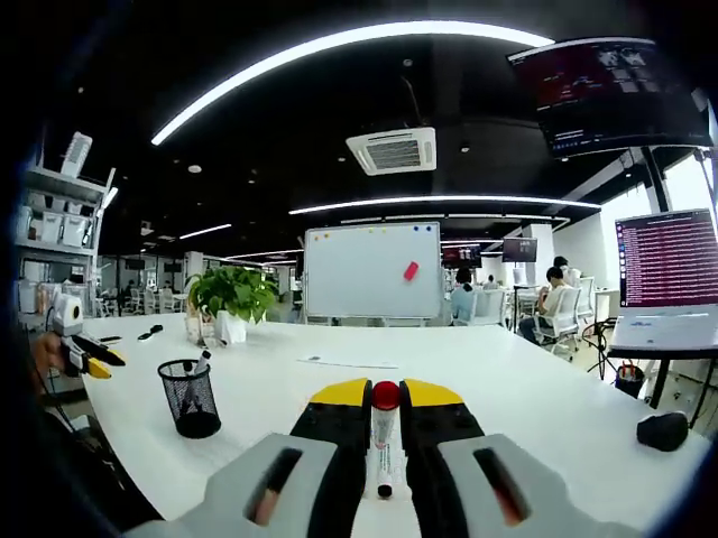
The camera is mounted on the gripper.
- Can I get the width of the whiteboard near 355,263?
- Around 58 centimetres
- Along whichever side is longest, how long is the whiteboard near 355,263?
- Around 90 centimetres
- Out of the pen holder near 191,398 and the whiteboard near 355,263, which one is the farther away?
- The whiteboard
